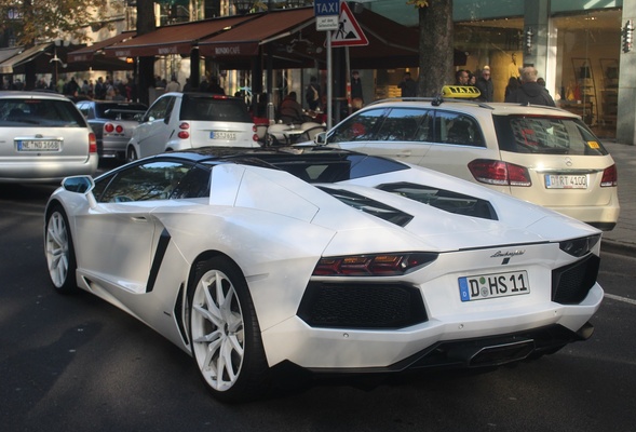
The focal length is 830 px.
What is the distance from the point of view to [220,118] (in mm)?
14952

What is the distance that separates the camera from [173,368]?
4.77 meters

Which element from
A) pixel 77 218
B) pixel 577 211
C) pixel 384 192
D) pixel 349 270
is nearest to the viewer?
pixel 349 270

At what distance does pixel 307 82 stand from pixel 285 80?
197 cm

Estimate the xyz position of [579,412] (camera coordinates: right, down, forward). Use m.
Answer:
(1.33, 1.00, 4.20)

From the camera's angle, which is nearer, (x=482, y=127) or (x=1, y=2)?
(x=482, y=127)

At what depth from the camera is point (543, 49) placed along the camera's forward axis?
2175cm

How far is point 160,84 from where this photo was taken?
38027 mm

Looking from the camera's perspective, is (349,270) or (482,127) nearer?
(349,270)

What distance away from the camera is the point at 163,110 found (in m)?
15.3

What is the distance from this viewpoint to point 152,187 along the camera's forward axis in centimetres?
534

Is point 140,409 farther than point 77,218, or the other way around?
point 77,218

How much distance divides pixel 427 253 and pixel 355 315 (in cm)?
43

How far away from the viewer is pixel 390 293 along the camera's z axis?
3.67 m

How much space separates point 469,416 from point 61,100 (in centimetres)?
971

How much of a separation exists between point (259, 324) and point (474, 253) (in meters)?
1.05

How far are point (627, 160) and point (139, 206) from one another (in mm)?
14156

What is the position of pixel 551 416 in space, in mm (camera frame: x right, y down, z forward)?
(1166, 1002, 4130)

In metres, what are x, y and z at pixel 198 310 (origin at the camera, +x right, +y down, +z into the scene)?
(-0.63, 0.50, 4.36)

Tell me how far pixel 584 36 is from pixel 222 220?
19.3 meters

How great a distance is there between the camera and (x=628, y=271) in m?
7.89

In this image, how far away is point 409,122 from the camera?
9.31 metres

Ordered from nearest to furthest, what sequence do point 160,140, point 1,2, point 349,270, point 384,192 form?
point 349,270
point 384,192
point 160,140
point 1,2
